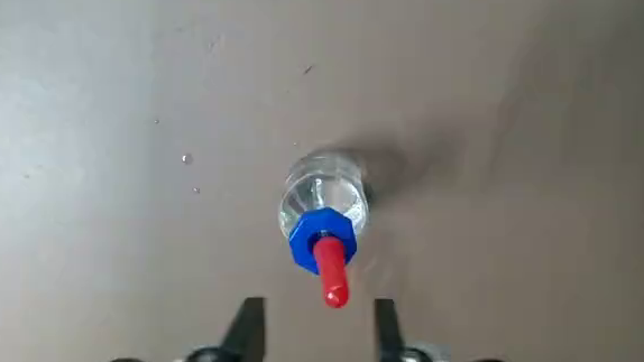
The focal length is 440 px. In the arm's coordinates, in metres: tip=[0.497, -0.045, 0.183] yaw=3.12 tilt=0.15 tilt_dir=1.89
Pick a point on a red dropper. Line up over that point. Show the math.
Red dropper: at (329, 249)
Going straight down, the gripper lands at: (321, 239)
Offset right in the image ≈ 0.004 m
Offset up in the image ≈ -0.004 m
Image right, in the arm's axes = (cos(yaw), sin(yaw)) = (cos(3.12), sin(3.12)) = (-1.000, 0.022)
Image up, in the arm's axes = (-sin(yaw), cos(yaw)) = (-0.022, -1.000)
Move = offset right * image right + offset up * image up = 0.004 * (-1.000, 0.022) + (-0.004) * (-0.022, -1.000) = (-0.004, 0.004) m
Target = tip + move = (0.497, -0.045) + (-0.004, 0.004) = (0.493, -0.041) m
Distance to move = sqrt((-0.004)^2 + 0.004^2) = 0.006 m
Lined up before the move (within 0.02 m)? 0.006 < 0.02, so yes
